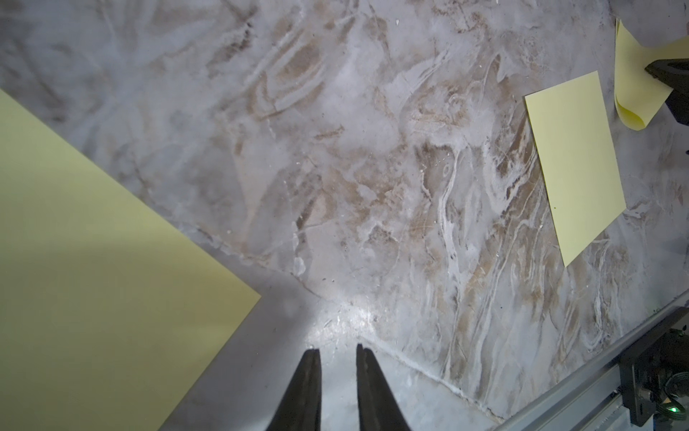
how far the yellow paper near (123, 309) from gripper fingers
8.6 centimetres

